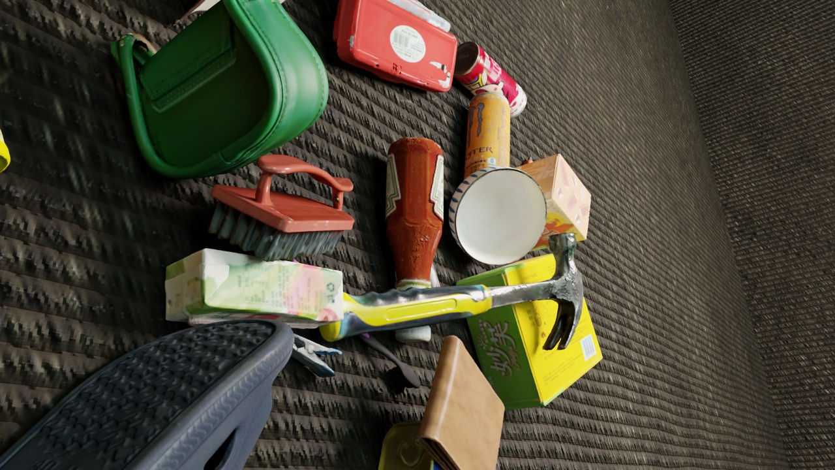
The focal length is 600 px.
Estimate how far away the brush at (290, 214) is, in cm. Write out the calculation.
Edges: (209, 222), (354, 222)
Real size across the view ≈ 11.0 cm
Size in the image = 354 − 209 = 145 px
Depth = focal length × real size / size in the image = 600 × 11.0 / 145 = 45.5 cm
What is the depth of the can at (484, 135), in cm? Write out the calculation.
Edges: (488, 91), (487, 167)
Real size across the view ≈ 10.0 cm
Size in the image = √((488 − 487)² + (167 − 91)²) = 76 px
Depth = focal length × real size / size in the image = 600 × 10.0 / 76 = 78.9 cm
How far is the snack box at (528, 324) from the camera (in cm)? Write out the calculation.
Edges: (504, 265), (546, 405)
Real size across the view ≈ 18.2 cm
Size in the image = √((546 − 504)² + (405 − 265)²) = 146 px
Depth = focal length × real size / size in the image = 600 × 18.2 / 146 = 74.8 cm
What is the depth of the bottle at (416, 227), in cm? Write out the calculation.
Edges: (414, 137), (414, 342)
Real size across the view ≈ 20.7 cm
Size in the image = 342 − 137 = 205 px
Depth = focal length × real size / size in the image = 600 × 20.7 / 205 = 60.6 cm
